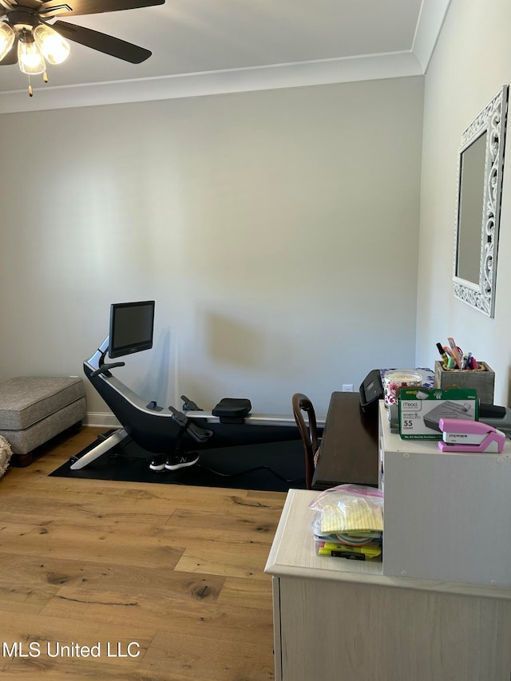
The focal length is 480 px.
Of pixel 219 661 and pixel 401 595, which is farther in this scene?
pixel 219 661

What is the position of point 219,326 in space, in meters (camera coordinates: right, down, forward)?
(-0.28, -0.11, 3.76)

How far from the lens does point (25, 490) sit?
9.72ft

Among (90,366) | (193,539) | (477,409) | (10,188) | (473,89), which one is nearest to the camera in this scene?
(477,409)

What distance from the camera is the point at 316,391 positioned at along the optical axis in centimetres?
369

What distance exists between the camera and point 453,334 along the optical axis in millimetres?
2180

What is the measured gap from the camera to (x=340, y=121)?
3359 millimetres

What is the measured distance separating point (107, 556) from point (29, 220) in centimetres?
281

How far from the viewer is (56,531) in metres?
2.50

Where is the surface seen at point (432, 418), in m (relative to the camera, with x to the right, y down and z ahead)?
(0.37, 0.16, 1.01)

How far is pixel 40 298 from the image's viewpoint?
4.00m

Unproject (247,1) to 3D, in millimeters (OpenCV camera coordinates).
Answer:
(-42, -1720, 2443)

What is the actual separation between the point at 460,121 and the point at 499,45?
0.61 m

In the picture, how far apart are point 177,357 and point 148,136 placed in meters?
1.69

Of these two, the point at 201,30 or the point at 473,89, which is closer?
the point at 473,89

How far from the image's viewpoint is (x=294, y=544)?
118 centimetres

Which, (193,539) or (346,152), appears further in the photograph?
(346,152)

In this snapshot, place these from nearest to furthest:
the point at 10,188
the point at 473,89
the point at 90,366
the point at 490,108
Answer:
the point at 490,108 → the point at 473,89 → the point at 90,366 → the point at 10,188

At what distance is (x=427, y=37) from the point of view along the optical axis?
8.94 ft

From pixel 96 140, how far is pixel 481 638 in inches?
151

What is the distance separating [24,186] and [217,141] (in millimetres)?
1621

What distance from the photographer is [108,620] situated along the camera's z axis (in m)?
1.87

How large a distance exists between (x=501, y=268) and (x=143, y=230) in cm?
289
